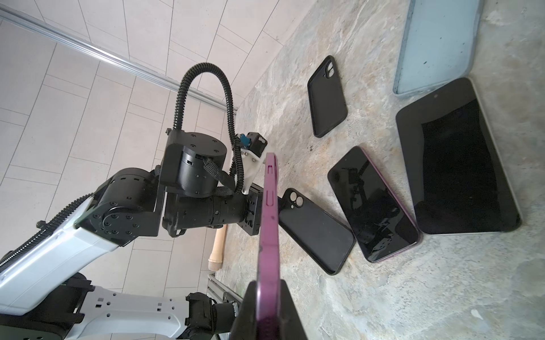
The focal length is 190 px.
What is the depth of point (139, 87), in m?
0.784
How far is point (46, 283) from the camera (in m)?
0.233
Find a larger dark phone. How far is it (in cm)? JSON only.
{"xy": [456, 156], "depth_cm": 18.8}
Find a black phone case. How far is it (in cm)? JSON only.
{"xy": [315, 229], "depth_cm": 33.3}
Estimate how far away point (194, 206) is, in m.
0.252
